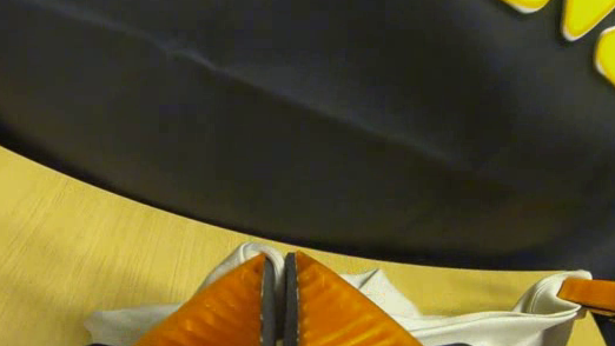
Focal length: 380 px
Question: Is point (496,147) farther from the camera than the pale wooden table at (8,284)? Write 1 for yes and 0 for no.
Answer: 1

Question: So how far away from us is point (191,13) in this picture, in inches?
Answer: about 9.2 inches

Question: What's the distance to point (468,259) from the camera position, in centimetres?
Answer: about 50.2 centimetres

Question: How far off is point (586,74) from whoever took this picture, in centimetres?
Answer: about 29.8 centimetres

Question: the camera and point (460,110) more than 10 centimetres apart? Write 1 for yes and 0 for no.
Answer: 1

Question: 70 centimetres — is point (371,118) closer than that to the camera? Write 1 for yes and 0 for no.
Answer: 1

